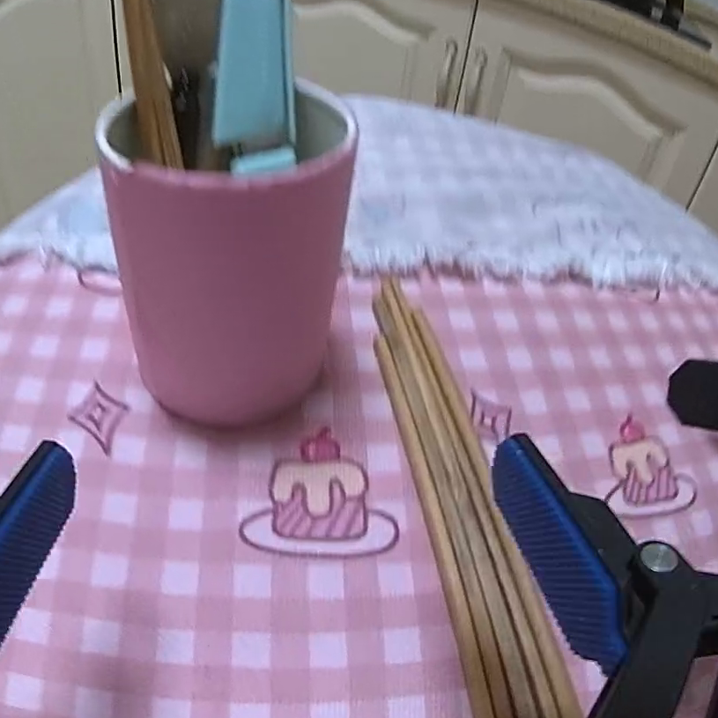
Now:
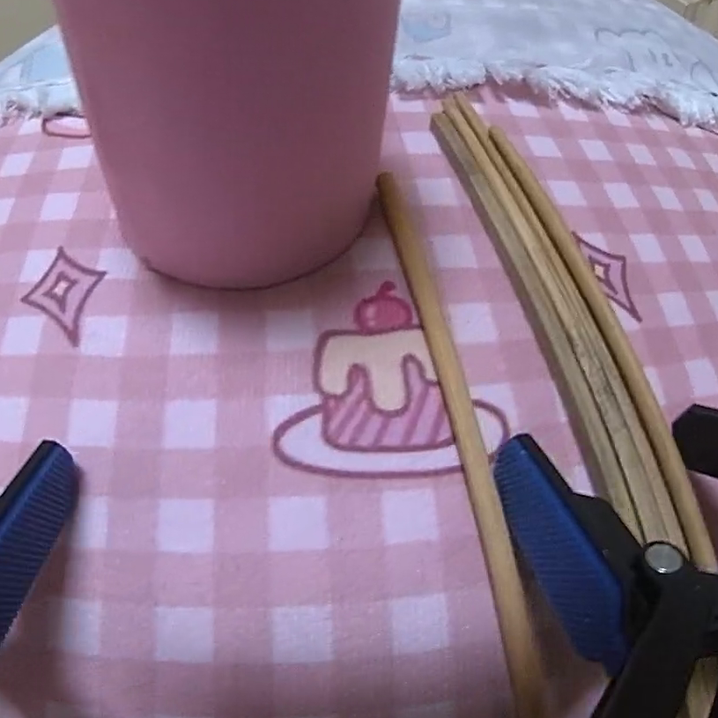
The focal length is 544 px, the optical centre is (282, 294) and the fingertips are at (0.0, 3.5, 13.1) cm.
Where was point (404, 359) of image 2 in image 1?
[331, 481]
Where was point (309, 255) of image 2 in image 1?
[272, 407]
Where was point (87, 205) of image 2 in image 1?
[116, 351]
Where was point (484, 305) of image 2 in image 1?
[393, 446]
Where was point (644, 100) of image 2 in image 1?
[559, 272]
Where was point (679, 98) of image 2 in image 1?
[593, 266]
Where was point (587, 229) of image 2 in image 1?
[483, 388]
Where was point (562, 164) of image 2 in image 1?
[474, 334]
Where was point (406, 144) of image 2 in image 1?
[352, 319]
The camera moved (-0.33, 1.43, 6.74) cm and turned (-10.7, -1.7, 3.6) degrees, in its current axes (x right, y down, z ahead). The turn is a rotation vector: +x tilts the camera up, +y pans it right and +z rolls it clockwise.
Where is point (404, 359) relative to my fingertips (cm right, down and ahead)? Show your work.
In image 1: (331, 481)
Lens distortion: small
Corrected for the turn = (331, 481) rotated by (10.7, 1.7, -3.6) degrees = (353, 370)
Shift in x = 353 − 404 = -51 px
Pixels from centre = 353 − 282 = 71 px
Depth = (focal length × move right − pixels from centre × move ahead) ÷ shift = (544 × (-0.33) − 71 × 6.74) ÷ (-51) = (-179.52 − 478.54) ÷ (-51) = -658.06 ÷ (-51) = 12.9 cm
Right of the camera = (x − centre x) × depth ÷ focal length = (404 − 282) × 12.9 ÷ 544 = 2.9 cm
Down from the camera = (y − centre y) × depth ÷ focal length = (359 − 294) × 12.9 ÷ 544 = 1.5 cm
From the fingertips = (right, down, depth) − fingertips = (2.9, 1.5, 12.9) − (0.0, 3.5, 13.1) = (2.9, -2.0, -0.2) cm
Between the fingers? no
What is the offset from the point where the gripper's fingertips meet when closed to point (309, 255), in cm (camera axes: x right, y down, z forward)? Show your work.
In image 1: (272, 407)
Lens distortion: small
Corrected for the turn = (272, 407) rotated by (10.7, 1.7, -3.6) degrees = (292, 304)
Shift in y = 304 − 255 = 49 px
Pixels from centre = 304 − 294 = 10 px
Depth = (focal length × move down − pixels from centre × move ahead) ÷ shift = (544 × 1.43 − 10 × 6.74) ÷ 49 = (777.92 − 67.4) ÷ 49 = 710.52 ÷ 49 = 14.5 cm
Right of the camera = (x − centre x) × depth ÷ focal length = (309 − 282) × 14.5 ÷ 544 = 0.7 cm
Down from the camera = (y − centre y) × depth ÷ focal length = (255 − 294) × 14.5 ÷ 544 = -1.0 cm
From the fingertips = (right, down, depth) − fingertips = (0.7, -1.0, 14.5) − (0.0, 3.5, 13.1) = (0.7, -4.5, 1.4) cm
Between the fingers? no
